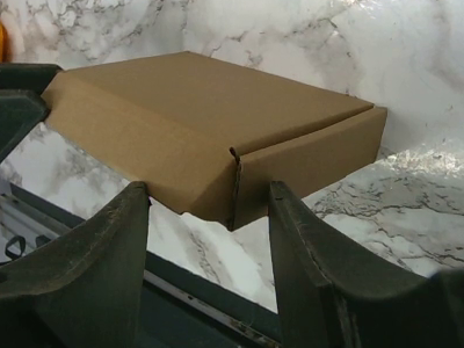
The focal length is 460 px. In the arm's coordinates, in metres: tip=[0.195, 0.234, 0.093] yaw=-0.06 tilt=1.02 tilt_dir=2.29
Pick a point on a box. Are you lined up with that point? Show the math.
Box: at (195, 125)
Where the gripper would land if it went straight down: (209, 193)
Gap right in the image ≈ -0.008 m
Gap up in the image ≈ 0.022 m
Image right, in the arm's axes = (cos(yaw), sin(yaw)) = (cos(-0.06), sin(-0.06)) = (0.998, -0.060)
Image up, in the arm's axes = (-sin(yaw), cos(yaw)) = (0.060, 0.998)
Move = gap right × image right + gap up × image up = -0.008 × (0.998, -0.060) + 0.022 × (0.060, 0.998) = (-0.007, 0.022) m
New position = tip + move = (0.195, 0.234) + (-0.007, 0.022) = (0.188, 0.256) m
Distance to move = √((-0.007)² + 0.022²) = 0.023 m
Lined up (within 0.02 m)? 0.023 ≥ 0.02, so no
